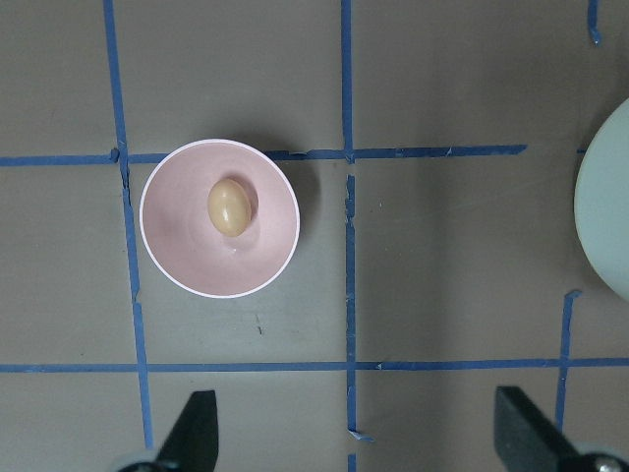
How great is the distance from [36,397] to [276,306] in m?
0.309

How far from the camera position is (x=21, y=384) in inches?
20.95

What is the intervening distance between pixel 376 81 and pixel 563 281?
0.296m

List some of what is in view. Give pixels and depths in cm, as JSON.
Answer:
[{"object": "brown egg", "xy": [229, 206], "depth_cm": 45.4}]

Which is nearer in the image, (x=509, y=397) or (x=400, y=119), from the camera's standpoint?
(x=509, y=397)

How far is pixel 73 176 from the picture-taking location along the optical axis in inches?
19.23

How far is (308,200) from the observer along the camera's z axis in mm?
488

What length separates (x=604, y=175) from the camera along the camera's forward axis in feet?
1.472

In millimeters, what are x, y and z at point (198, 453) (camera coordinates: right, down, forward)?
(-33, 60, 125)

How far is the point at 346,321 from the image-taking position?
0.510 meters

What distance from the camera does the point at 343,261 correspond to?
1.634 ft

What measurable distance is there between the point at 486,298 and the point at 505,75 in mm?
235

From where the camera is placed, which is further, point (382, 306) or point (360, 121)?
point (382, 306)

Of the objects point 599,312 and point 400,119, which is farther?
point 599,312

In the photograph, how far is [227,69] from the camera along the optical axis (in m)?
0.465

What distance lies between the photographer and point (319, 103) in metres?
0.469

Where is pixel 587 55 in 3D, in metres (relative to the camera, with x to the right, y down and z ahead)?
(0.269, -0.180, 0.454)

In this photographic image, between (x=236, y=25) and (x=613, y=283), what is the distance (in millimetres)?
462
